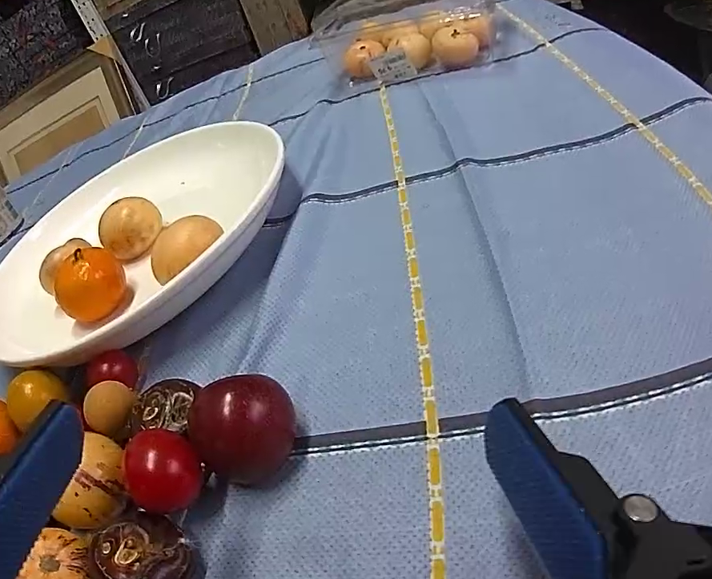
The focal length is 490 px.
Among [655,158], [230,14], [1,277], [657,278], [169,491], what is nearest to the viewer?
[169,491]

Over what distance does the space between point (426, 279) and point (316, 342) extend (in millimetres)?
59

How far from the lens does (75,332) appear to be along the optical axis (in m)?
0.274

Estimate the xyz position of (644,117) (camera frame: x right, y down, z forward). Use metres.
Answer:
(0.186, -0.103, 0.258)

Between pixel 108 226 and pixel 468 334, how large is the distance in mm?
241

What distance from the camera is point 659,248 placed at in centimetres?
19.2

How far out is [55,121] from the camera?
4.109ft

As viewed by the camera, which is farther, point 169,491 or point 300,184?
point 300,184

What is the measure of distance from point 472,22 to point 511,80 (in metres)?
0.086

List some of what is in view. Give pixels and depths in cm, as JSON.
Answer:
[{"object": "dish", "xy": [211, 165], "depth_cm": 37.8}]

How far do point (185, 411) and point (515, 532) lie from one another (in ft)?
0.444

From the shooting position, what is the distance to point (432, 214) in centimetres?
26.4

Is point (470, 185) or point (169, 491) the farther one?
point (470, 185)

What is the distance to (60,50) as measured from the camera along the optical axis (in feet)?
4.079

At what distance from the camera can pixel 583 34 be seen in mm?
367

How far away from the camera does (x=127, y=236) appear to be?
29.9 cm

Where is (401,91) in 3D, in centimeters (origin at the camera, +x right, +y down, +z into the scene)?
(4.3, -16.8, 39.7)

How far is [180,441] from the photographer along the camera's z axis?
0.165 meters
